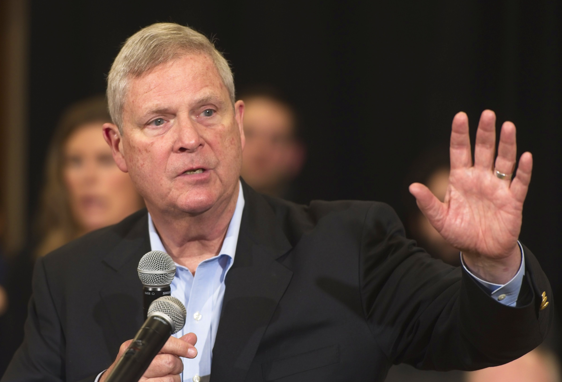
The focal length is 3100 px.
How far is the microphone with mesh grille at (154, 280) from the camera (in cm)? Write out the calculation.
Opposite edges: (139, 262), (146, 319)
True size ~ 8.1 cm
Size in pixels = sqrt((146 - 139)**2 + (319 - 262)**2) = 57 px
Depth = focal length * true size / size in pixels = 3100 * 8.1 / 57 = 440.5 cm
